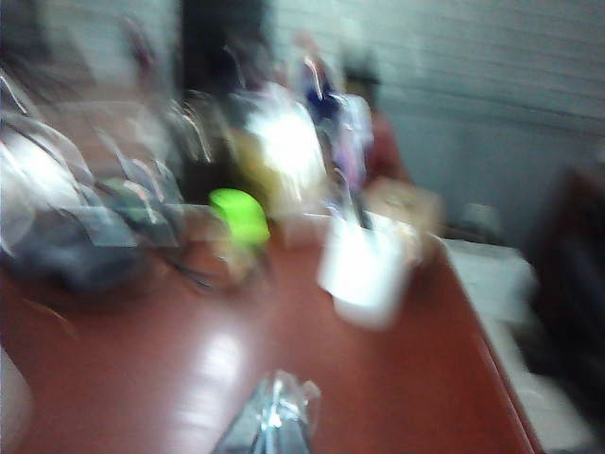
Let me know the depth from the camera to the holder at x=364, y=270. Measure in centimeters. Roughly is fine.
49

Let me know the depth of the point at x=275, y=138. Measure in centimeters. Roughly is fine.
76

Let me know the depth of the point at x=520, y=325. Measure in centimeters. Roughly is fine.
181

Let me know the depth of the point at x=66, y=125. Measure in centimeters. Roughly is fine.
99

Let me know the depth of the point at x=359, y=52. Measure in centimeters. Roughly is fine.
160

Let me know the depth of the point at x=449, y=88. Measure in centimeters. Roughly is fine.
164

